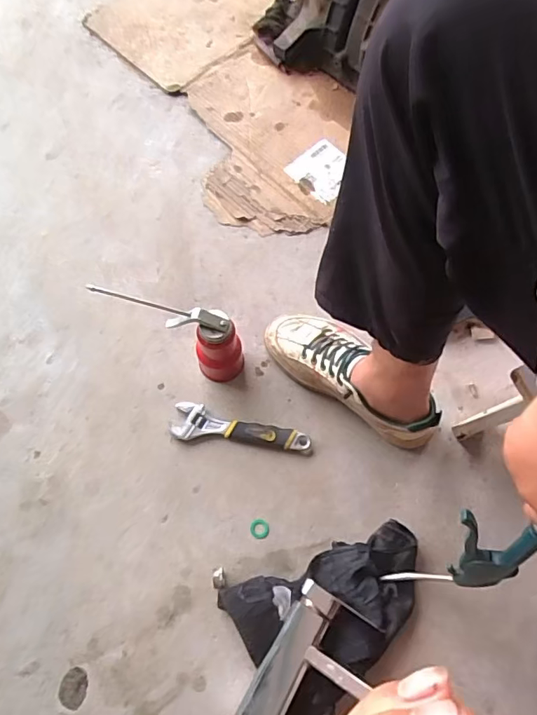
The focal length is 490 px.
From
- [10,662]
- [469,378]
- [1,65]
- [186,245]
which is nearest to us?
[10,662]

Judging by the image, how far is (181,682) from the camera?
1.893 feet

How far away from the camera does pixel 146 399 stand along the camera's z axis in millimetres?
693

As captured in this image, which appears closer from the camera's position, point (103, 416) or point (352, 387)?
point (352, 387)

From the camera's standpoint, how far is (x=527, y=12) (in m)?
0.27

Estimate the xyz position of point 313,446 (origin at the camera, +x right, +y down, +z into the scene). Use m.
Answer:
(0.062, 0.122, 0.666)

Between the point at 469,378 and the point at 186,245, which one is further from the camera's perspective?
the point at 186,245

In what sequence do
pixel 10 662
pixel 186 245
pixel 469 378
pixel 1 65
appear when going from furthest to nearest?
pixel 1 65
pixel 186 245
pixel 469 378
pixel 10 662

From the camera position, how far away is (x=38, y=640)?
1.950ft

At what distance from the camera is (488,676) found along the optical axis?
1.904 ft

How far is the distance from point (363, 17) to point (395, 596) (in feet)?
2.89

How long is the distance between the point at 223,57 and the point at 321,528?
85.7cm

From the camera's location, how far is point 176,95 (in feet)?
2.90

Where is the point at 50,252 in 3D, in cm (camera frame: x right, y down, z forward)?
(-34.5, -16.7, 77.3)

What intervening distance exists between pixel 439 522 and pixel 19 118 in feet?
3.16

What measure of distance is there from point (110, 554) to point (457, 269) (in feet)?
1.77

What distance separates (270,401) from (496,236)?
0.43m

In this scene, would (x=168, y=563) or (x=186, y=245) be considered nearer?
(x=168, y=563)

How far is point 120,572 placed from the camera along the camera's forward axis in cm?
61.7

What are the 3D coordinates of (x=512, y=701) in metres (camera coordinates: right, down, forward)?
(0.287, 0.404, 0.571)

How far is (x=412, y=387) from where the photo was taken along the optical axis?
565mm

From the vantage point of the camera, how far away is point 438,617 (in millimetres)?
598

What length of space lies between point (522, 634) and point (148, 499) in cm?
49.4
